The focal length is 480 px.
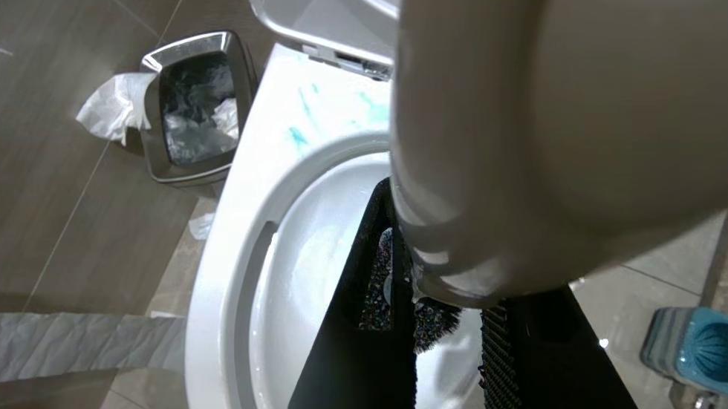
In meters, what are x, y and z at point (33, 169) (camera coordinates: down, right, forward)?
(-0.047, -0.446, 0.675)

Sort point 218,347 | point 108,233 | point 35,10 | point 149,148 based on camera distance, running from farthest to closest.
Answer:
point 108,233
point 149,148
point 35,10
point 218,347

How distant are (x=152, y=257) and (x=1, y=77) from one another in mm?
438

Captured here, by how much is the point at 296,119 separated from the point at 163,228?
542 millimetres

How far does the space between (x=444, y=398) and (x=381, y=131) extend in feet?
0.939

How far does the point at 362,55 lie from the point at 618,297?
2.002 ft

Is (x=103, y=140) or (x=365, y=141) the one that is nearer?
(x=365, y=141)

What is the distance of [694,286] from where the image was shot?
2.468 ft

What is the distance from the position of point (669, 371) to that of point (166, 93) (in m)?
0.832

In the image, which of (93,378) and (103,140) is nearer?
(103,140)

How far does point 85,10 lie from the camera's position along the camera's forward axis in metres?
0.658

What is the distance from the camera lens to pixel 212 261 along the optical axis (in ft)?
1.716

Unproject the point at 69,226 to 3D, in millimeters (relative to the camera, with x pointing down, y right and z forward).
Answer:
(33, -449, 758)

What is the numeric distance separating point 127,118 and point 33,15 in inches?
6.59

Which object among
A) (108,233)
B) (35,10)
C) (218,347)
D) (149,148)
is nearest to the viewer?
(218,347)

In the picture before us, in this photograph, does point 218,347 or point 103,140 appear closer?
point 218,347

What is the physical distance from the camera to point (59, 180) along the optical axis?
714 mm

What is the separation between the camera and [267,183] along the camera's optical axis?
0.527 meters

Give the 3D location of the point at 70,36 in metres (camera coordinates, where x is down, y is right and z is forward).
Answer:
(-0.220, -0.383, 0.651)

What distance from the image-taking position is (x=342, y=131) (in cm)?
51.7

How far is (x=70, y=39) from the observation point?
0.655 meters

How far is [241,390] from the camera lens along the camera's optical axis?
0.514 m

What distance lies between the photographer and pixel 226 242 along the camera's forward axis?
52.4cm
